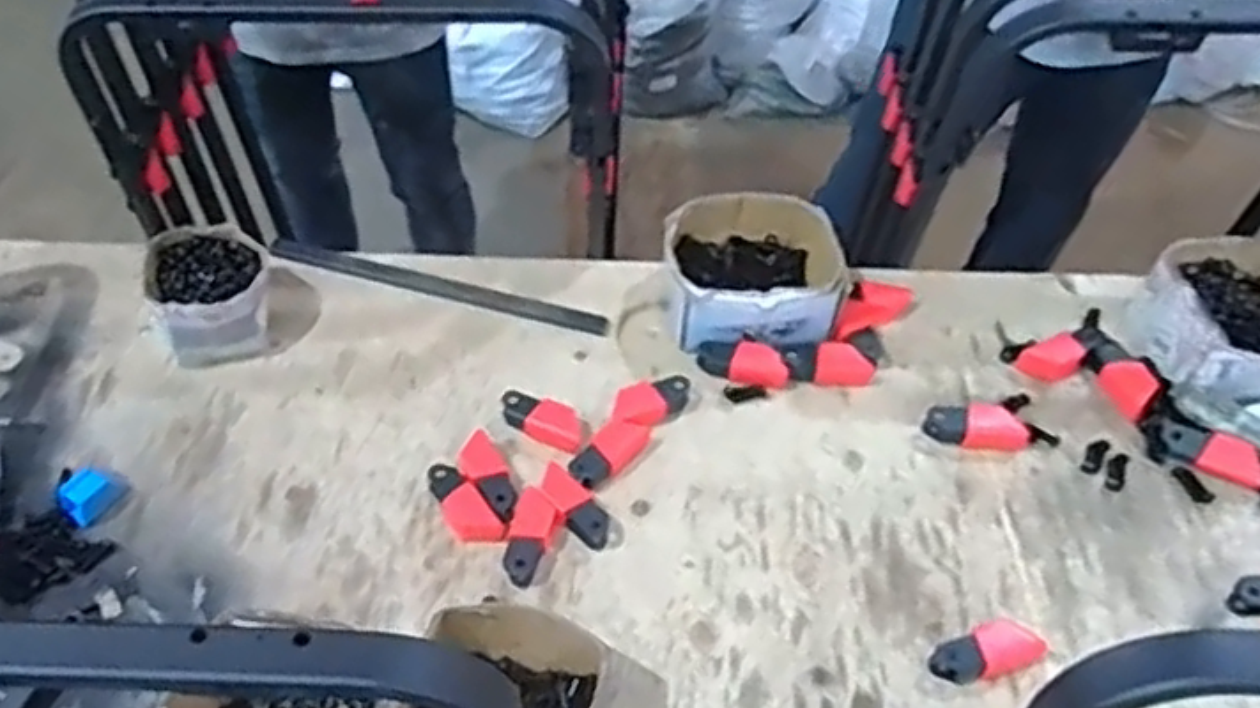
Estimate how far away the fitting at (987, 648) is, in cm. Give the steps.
Opposite edges: (930, 673), (1038, 634)
True size ≈ 8.9 cm
Apparent size = √((1038 - 930)² + (673 - 634)²) = 115 px
Focal length ≈ 1050 px
Depth = focal length × true size / apparent size = 1050 × 8.9 / 115 = 81.3 cm
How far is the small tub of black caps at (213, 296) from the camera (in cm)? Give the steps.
Opposite edges: (205, 226), (205, 366)
True size ≈ 13.7 cm
Apparent size = 366 - 226 = 140 px
Depth = focal length × true size / apparent size = 1050 × 13.7 / 140 = 102.8 cm
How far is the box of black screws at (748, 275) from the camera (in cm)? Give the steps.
Opposite edges: (667, 273), (849, 273)
True size ≈ 18.7 cm
Apparent size = 849 - 667 = 182 px
Depth = focal length × true size / apparent size = 1050 × 18.7 / 182 = 107.9 cm
